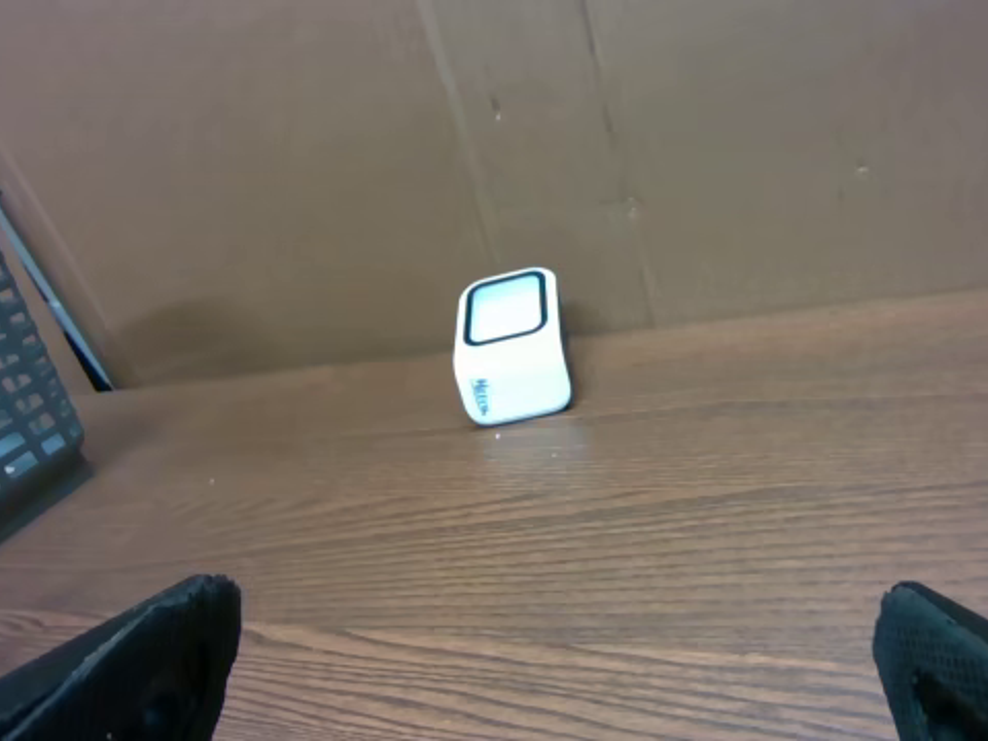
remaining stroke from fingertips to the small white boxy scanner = 16.3 in
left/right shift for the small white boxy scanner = left: 1.7 in
